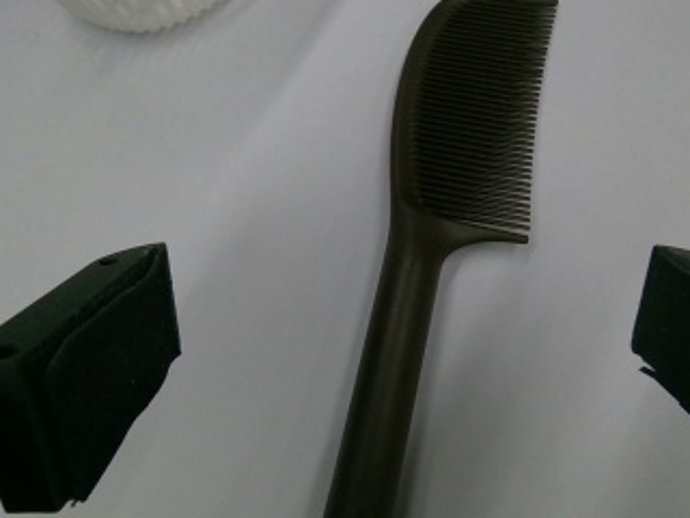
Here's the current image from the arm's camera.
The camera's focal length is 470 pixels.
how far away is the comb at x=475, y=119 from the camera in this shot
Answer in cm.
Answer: I'd estimate 16 cm.
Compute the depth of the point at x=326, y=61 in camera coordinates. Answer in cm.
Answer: The depth is 19 cm.
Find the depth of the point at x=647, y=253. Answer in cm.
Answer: The point at x=647, y=253 sits about 14 cm away.
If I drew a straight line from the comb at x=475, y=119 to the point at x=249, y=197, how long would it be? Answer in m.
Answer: Around 0.09 m.
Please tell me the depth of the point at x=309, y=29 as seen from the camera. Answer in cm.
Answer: The point at x=309, y=29 sits about 19 cm away.
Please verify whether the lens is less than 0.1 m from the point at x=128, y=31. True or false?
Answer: False.
